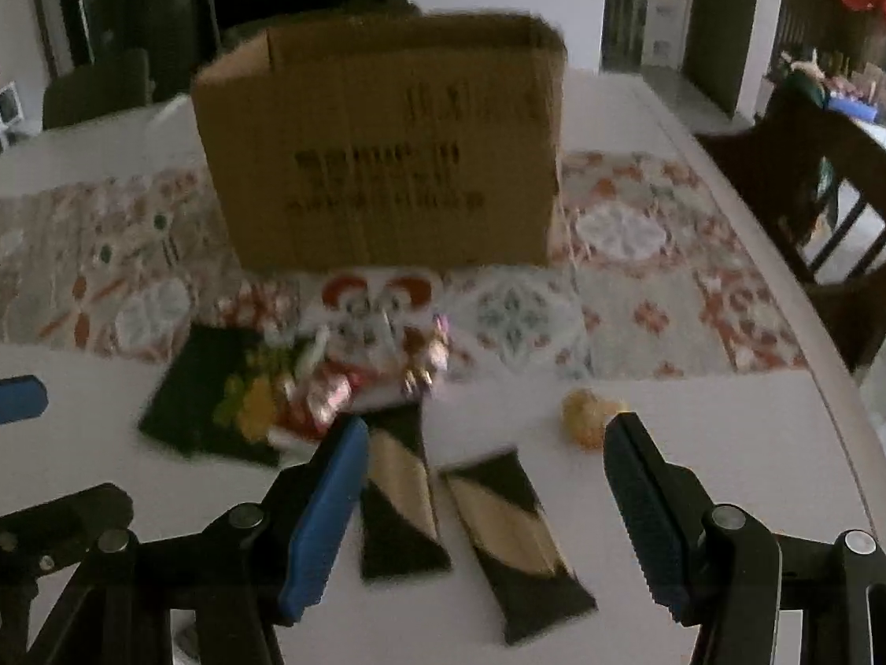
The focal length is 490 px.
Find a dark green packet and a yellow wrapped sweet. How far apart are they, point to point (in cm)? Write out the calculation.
Dark green packet: pixel (220, 402), depth ≈ 24.1 cm
Yellow wrapped sweet: pixel (586, 418), depth ≈ 22.8 cm
Offset across the image ≈ 20.0 cm
Depth offset = 24.1 − 22.8 = 1.3 cm
Straight-line distance = √(offset across the image² + depth offset²) = √(20.0² + 1.3²) = 20.0 cm
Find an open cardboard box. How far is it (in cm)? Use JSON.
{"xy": [385, 142], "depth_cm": 27.5}
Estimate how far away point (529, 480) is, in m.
0.210
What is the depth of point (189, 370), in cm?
25.8
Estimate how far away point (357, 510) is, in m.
0.209
